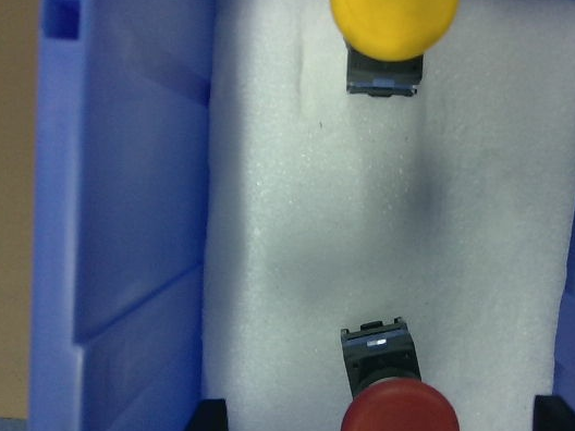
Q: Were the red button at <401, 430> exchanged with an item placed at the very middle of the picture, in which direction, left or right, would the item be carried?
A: Right
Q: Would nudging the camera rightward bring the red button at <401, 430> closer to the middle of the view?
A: Yes
